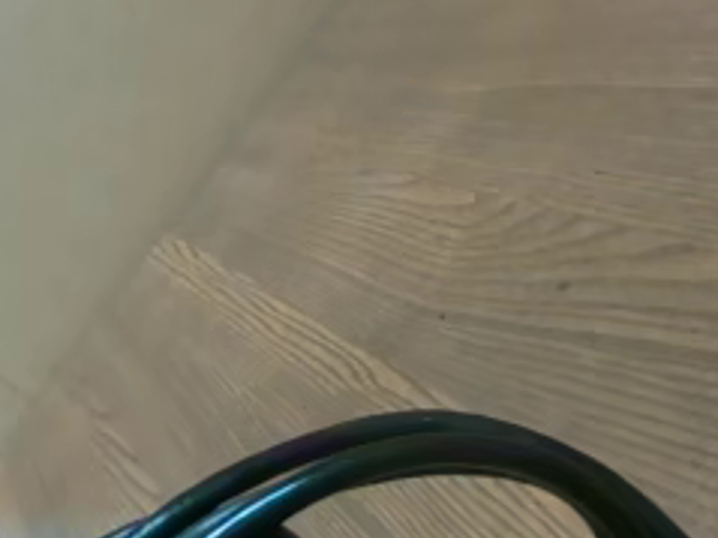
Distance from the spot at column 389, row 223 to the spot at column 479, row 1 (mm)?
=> 234mm
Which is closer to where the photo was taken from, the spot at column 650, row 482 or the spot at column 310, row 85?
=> The spot at column 650, row 482
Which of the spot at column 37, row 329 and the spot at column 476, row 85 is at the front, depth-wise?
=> The spot at column 476, row 85
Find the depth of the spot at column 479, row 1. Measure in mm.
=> 803mm
